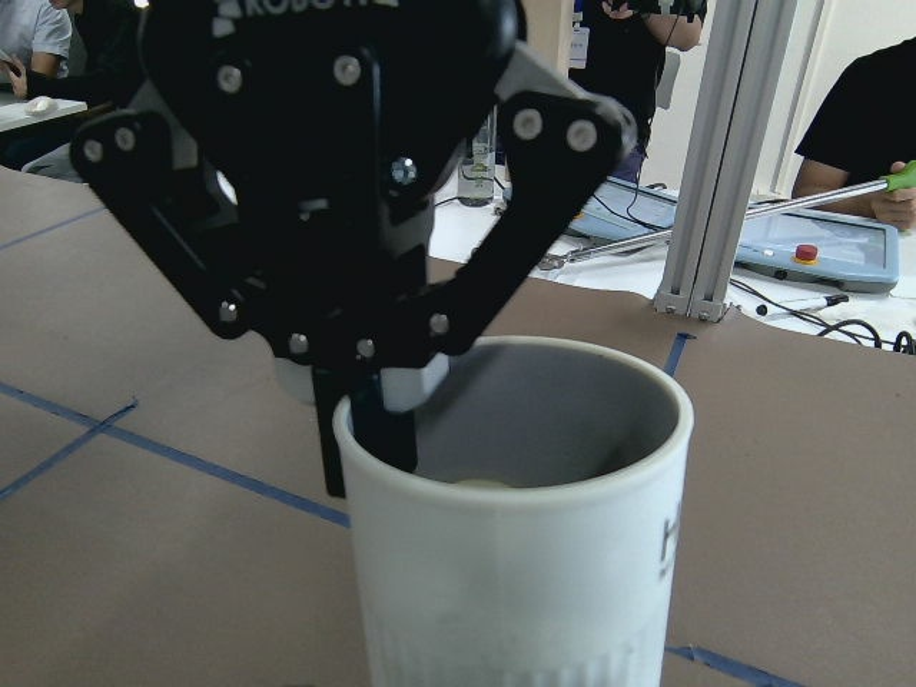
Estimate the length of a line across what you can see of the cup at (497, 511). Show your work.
Actual span ~ 8.2 cm
Endpoints: (349, 511), (680, 511)
Apparent span = 680 - 349 = 331 px
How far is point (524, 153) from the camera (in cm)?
13.6
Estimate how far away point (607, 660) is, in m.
0.17
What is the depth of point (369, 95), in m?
0.14
